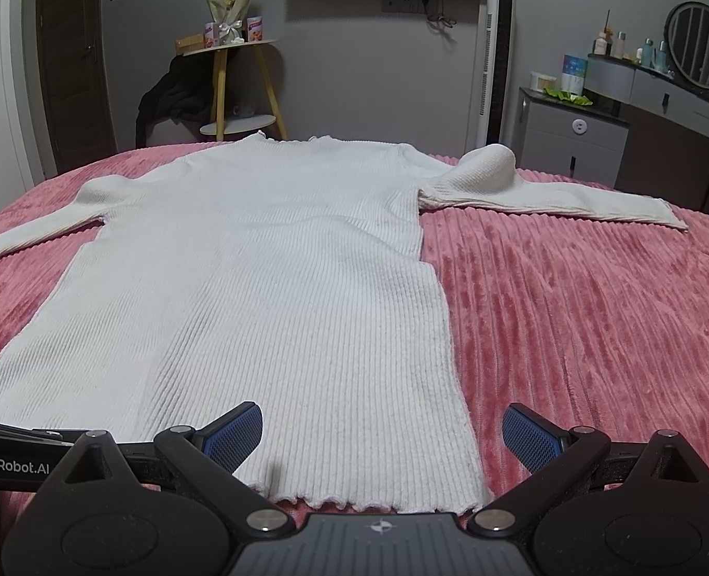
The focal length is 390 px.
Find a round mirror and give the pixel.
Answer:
(703,43)

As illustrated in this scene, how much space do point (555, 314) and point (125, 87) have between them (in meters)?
2.846

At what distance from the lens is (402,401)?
0.686ft

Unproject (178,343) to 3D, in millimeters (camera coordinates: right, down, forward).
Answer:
(-118, 35, 238)

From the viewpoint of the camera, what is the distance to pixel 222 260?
32.3 centimetres

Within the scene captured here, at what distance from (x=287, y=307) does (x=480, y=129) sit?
1.519 metres

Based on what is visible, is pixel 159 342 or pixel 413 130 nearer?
pixel 159 342

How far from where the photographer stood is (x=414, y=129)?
1.838 metres

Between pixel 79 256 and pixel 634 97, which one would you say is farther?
pixel 634 97

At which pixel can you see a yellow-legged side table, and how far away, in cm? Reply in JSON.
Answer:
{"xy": [244, 90], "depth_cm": 190.0}

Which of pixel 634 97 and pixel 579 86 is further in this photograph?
pixel 579 86

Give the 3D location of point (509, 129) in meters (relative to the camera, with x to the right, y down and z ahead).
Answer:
(0.663, -0.709, 1.503)

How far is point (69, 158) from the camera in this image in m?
2.468

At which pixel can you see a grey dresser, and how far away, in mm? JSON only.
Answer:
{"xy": [573, 131], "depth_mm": 1172}

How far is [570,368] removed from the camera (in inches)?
8.83

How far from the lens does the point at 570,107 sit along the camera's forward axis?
3.725ft

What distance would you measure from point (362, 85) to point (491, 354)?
1.883m

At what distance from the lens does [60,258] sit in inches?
14.19

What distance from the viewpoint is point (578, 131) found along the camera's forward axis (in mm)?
1160

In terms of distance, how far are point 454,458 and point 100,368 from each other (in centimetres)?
22.9
